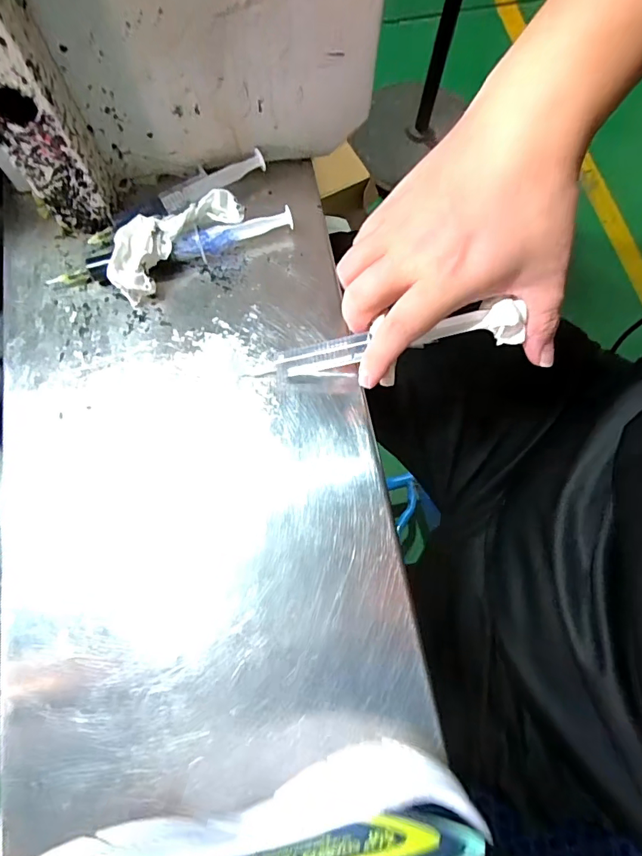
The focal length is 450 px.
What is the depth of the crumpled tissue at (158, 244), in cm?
32.0
